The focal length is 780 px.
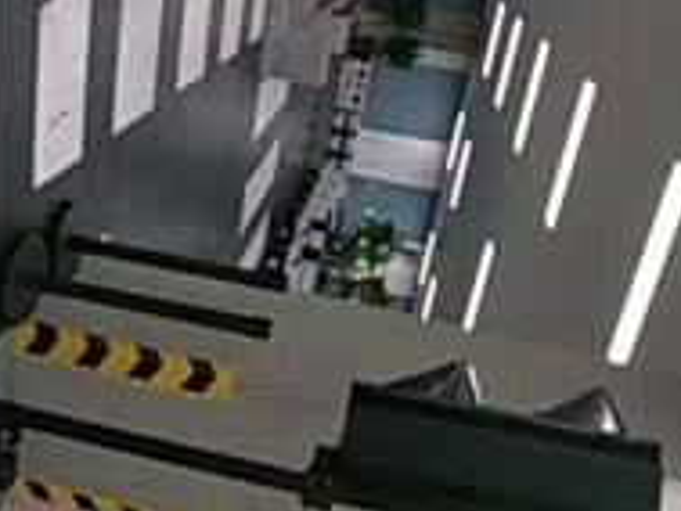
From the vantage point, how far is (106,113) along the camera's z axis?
3132 millimetres

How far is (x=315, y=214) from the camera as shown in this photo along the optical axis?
11523 millimetres

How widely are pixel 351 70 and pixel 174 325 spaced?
1253.8 centimetres

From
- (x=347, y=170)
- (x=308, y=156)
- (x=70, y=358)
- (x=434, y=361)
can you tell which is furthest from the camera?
(x=347, y=170)

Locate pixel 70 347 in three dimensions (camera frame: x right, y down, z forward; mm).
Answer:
(-931, 317, 2623)

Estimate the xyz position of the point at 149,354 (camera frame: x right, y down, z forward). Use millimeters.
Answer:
(-653, 337, 2626)

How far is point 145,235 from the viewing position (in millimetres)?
4133

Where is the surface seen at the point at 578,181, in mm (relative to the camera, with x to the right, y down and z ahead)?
(1801, -574, 6182)

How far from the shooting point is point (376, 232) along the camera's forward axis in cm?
1139.2

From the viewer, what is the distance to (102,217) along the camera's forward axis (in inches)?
132.17

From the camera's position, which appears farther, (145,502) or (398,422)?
(145,502)

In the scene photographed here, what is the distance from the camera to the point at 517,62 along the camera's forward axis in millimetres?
9967

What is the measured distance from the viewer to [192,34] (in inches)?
164.57

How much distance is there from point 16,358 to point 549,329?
4.408 metres

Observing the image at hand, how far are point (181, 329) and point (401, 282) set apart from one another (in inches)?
487.20

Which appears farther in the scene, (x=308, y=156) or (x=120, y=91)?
(x=308, y=156)

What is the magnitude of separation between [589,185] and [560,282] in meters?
0.776

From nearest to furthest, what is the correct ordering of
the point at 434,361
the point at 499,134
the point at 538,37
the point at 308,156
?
1. the point at 434,361
2. the point at 538,37
3. the point at 499,134
4. the point at 308,156

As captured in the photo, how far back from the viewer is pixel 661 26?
4.996m

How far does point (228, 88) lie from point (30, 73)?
314.0 centimetres

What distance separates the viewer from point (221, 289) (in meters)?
3.299

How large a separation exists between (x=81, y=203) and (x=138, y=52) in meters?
0.770
